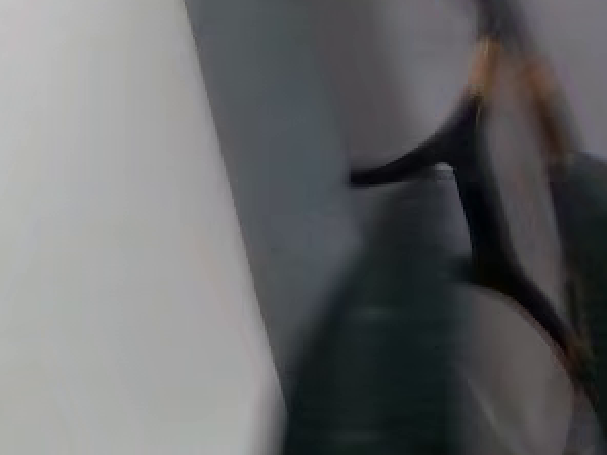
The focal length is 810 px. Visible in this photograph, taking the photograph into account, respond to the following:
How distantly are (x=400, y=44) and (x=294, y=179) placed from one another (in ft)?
0.105

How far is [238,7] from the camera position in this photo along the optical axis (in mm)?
127

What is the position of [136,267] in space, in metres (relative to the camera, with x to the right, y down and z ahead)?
(-0.025, 0.006, 0.131)

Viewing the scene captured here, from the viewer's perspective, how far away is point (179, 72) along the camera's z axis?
0.139 metres

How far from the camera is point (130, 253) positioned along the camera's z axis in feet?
0.433

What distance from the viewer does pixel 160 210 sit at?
13.4 cm

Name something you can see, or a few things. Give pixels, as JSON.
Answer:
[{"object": "glasses", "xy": [464, 121]}]

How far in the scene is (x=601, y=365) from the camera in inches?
2.74

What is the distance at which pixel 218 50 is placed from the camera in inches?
5.16

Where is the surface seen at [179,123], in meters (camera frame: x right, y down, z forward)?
(-0.020, -0.017, 0.137)

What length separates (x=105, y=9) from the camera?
14.3cm

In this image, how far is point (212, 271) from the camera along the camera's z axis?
13.1cm
